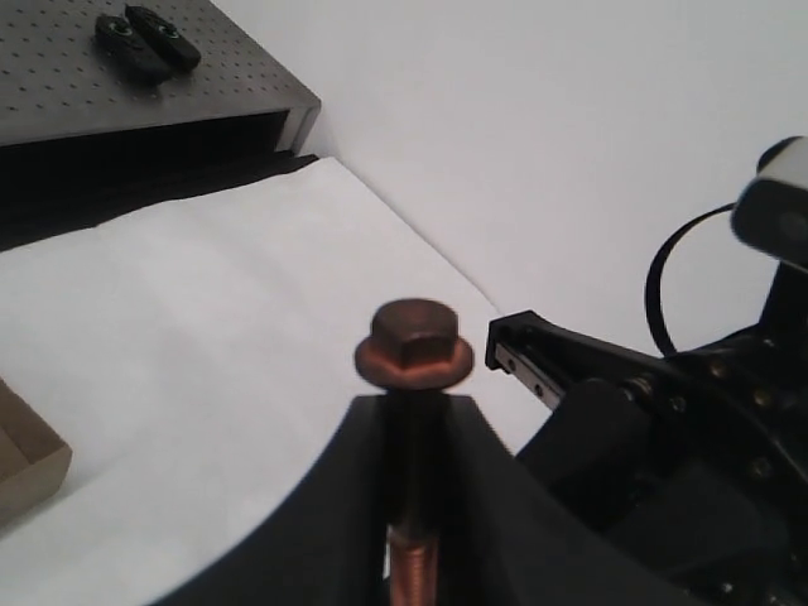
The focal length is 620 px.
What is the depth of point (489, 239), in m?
0.796
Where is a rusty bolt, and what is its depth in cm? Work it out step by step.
Position in the image: (413, 350)
Edges: (414, 299), (414, 389)
Size in pixels = 389 − 299 = 90 px
Actual size ≈ 1.4 cm
Depth = focal length × actual size ÷ size in pixels = 620 × 1.4 ÷ 90 = 9.6 cm
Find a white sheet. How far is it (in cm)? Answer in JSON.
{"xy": [181, 335], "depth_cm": 53.9}
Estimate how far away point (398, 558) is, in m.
0.111
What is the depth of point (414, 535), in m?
0.109
